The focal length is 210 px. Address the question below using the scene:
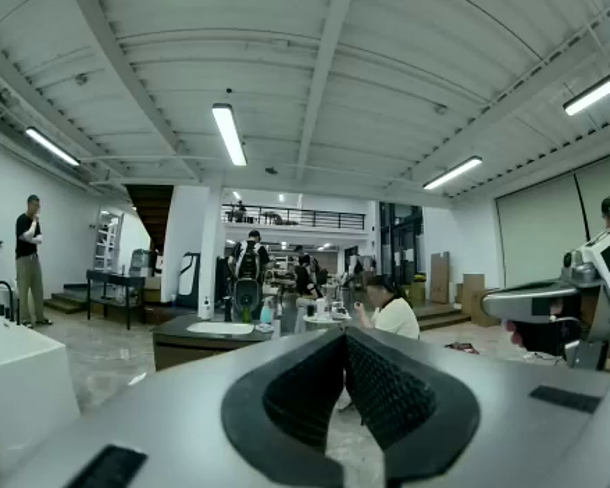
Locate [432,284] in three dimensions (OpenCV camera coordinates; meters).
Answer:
(3.211, 1.096, 4.726)

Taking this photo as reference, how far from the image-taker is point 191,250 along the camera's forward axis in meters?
4.221

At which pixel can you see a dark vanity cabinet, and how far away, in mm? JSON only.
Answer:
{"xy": [192, 345], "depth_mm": 1124}

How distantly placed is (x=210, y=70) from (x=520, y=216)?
5.241m

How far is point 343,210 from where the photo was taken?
5.848 meters

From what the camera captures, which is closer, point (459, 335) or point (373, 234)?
point (459, 335)

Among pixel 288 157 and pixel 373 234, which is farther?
pixel 373 234

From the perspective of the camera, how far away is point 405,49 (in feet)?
3.690

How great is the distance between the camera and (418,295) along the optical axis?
5.090 metres

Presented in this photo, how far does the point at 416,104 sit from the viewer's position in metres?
1.717

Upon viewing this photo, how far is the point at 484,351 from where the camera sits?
205.9cm

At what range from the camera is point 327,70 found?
52.32 inches

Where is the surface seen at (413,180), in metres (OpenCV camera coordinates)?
(1.920, -1.137, 3.315)

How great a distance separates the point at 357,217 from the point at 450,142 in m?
3.854

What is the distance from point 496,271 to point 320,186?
3929mm

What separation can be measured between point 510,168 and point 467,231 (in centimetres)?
171.3

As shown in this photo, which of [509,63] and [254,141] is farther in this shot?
[254,141]

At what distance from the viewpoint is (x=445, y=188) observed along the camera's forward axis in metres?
3.827
